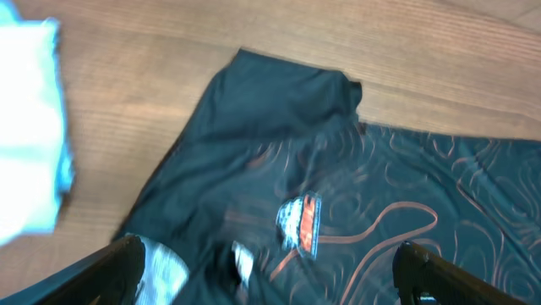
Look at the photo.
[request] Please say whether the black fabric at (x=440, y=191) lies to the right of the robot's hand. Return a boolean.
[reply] True
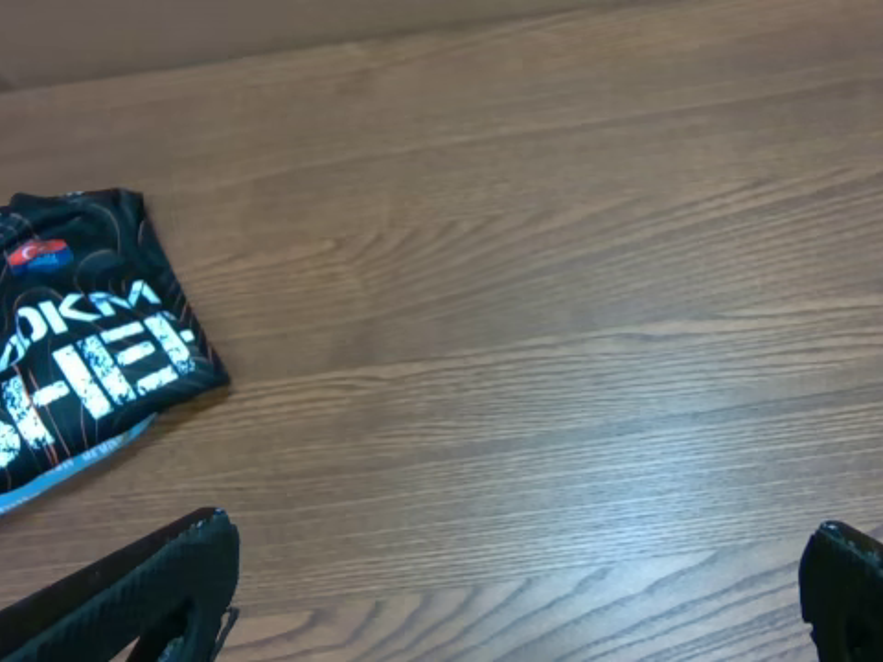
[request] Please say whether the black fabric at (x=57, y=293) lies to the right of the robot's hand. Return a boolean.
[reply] False
